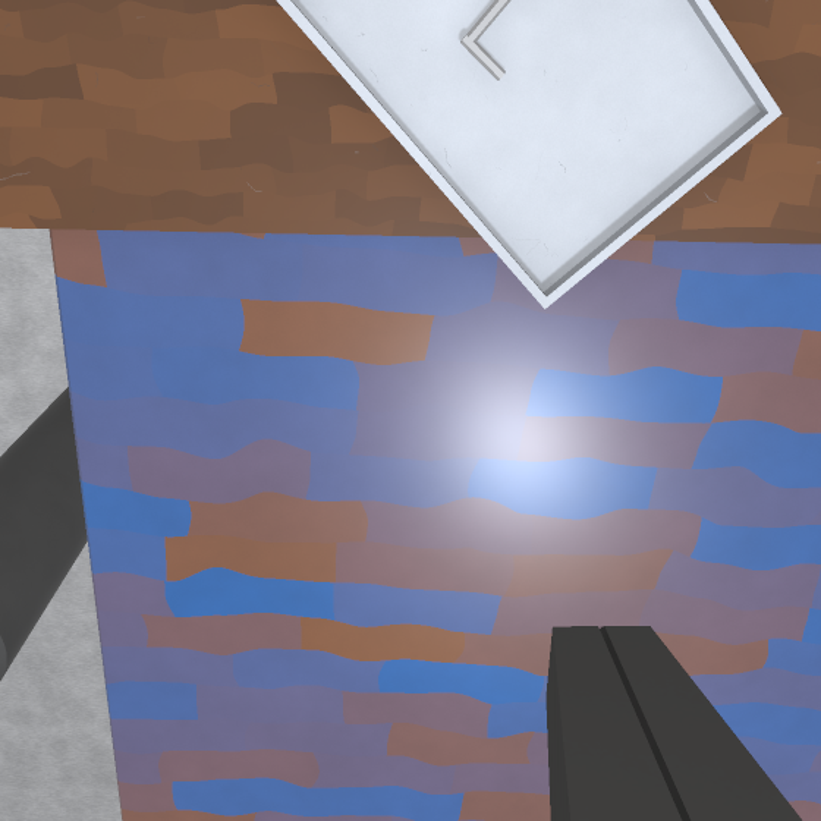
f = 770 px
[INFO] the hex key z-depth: 32.8 centimetres
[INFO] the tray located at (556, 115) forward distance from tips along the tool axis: 28.1 centimetres
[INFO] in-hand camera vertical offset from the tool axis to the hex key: up by 9.5 centimetres
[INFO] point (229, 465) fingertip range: 33.9 centimetres
